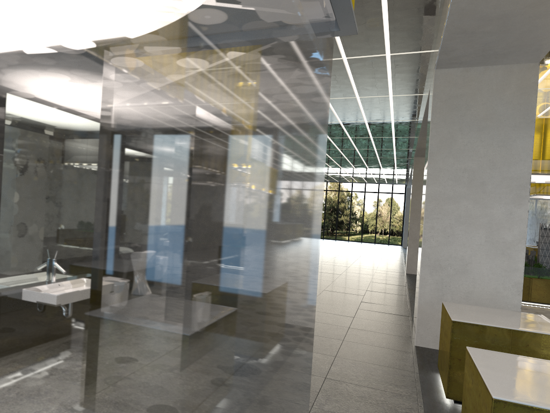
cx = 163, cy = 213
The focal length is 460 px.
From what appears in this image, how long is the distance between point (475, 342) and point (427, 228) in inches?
134

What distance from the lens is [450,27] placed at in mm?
6897

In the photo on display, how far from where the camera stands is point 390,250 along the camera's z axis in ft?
118

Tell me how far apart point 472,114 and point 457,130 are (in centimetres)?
36

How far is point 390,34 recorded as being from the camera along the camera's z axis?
8647mm

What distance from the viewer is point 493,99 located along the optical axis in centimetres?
841

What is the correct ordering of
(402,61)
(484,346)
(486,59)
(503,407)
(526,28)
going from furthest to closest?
1. (402,61)
2. (486,59)
3. (526,28)
4. (484,346)
5. (503,407)

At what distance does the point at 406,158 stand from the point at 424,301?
64.2 ft

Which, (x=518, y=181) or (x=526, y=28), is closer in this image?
(x=526, y=28)

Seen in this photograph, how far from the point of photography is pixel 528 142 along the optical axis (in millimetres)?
8173

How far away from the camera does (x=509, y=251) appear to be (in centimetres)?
828

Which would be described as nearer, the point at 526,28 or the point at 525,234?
the point at 526,28

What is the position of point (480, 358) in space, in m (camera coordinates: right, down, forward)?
(3.01, 1.38, 4.36)

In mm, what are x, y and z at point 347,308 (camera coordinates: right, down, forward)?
(4842, 2511, 12075)

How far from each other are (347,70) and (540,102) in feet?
20.0

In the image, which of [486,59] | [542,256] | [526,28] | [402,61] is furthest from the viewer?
[542,256]

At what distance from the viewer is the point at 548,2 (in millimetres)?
5954

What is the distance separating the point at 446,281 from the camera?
872 centimetres

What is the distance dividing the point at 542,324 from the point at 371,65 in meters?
6.54

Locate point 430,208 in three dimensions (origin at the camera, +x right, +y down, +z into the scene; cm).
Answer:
(515, -10, 885)

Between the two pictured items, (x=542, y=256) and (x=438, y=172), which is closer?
(x=438, y=172)

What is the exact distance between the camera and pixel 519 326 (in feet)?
19.3

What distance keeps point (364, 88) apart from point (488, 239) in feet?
18.1
